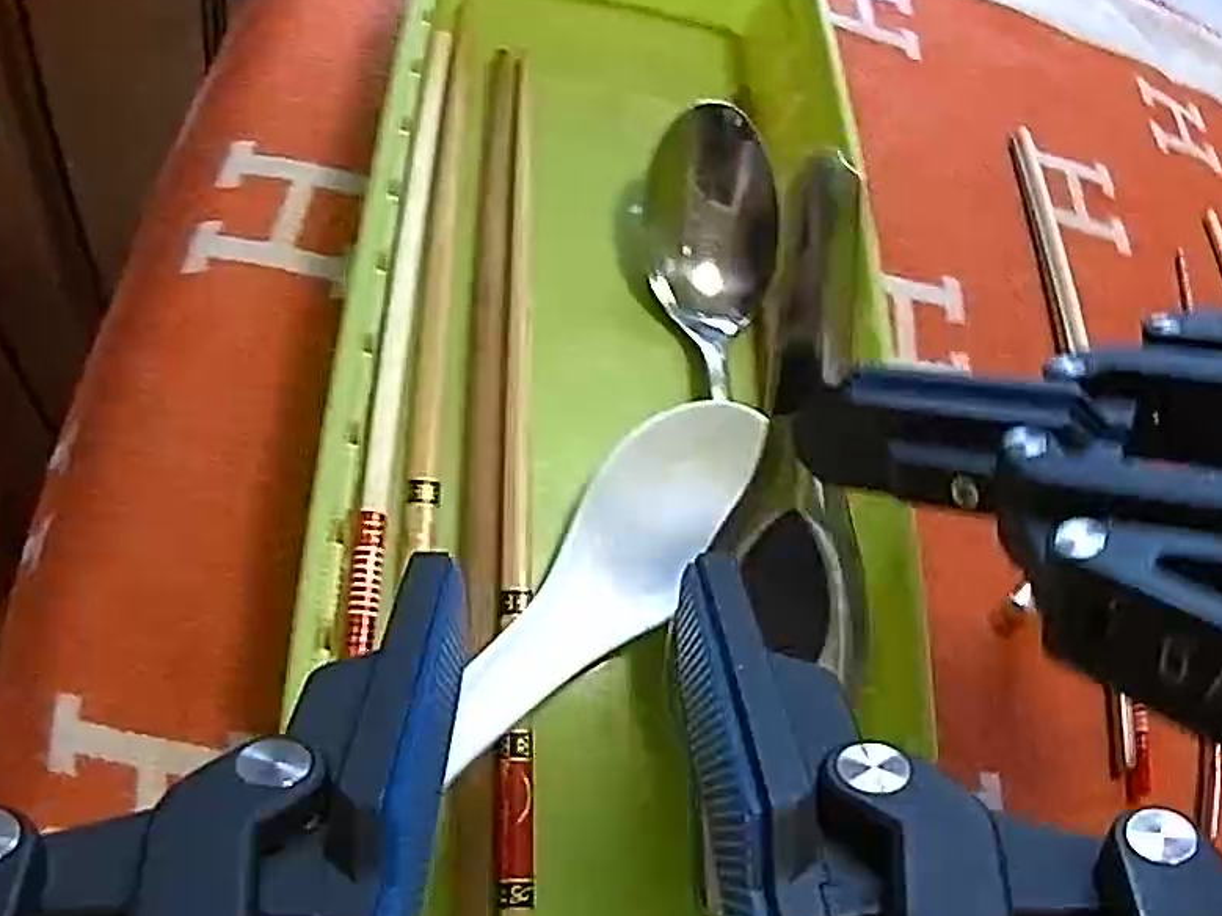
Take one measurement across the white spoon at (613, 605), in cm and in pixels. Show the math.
Real span ~ 2.5 cm
Endpoints: (552, 565), (649, 629)
Span in pixels = sqrt((649 - 552)**2 + (629 - 565)**2) = 116 px
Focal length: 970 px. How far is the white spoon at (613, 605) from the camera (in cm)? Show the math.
Distance from the camera = focal length * real span / span in pixels = 970 * 2.5 / 116 = 20.9 cm
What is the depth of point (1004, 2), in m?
0.380
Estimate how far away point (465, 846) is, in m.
0.172
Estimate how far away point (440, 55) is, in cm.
27.1
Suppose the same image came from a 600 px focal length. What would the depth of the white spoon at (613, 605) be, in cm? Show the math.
Distance from the camera = focal length * real span / span in pixels = 600 * 2.5 / 116 = 12.9 cm
